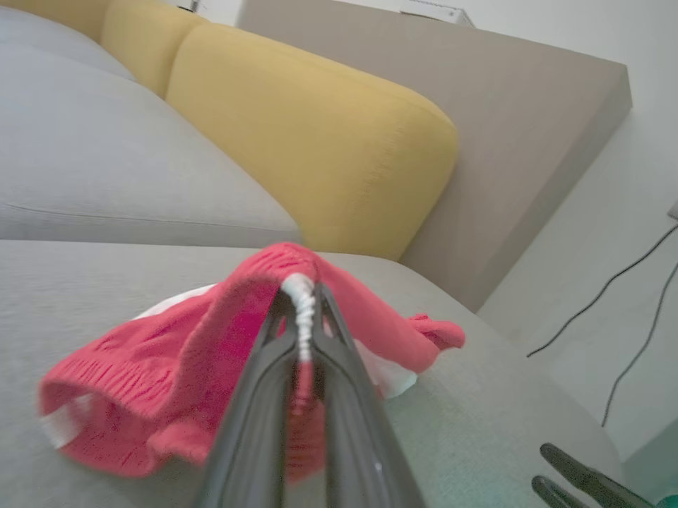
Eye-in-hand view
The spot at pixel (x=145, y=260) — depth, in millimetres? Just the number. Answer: 328
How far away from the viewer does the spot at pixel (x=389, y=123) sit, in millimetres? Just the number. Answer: 710
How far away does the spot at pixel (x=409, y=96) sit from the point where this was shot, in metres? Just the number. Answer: 0.739
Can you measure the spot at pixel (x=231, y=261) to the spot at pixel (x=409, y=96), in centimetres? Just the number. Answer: 54.7
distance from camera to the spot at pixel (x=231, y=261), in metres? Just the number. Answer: 0.403
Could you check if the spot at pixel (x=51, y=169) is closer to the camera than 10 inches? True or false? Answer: false
